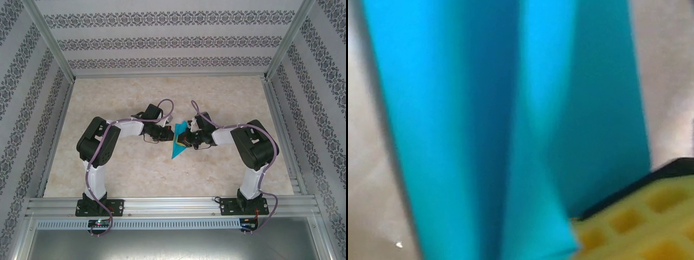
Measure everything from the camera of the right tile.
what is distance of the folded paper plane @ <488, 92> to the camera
Roughly 10.4 cm
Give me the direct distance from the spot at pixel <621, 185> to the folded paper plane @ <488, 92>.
Roughly 7.3 cm
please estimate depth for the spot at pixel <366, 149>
Roughly 8.3 cm
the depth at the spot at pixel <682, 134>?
Roughly 19.6 cm
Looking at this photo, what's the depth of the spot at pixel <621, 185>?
Roughly 15.4 cm
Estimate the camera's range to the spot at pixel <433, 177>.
Roughly 9.4 cm
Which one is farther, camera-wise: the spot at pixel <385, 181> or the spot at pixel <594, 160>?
The spot at pixel <594, 160>
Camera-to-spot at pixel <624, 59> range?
Roughly 15.1 cm
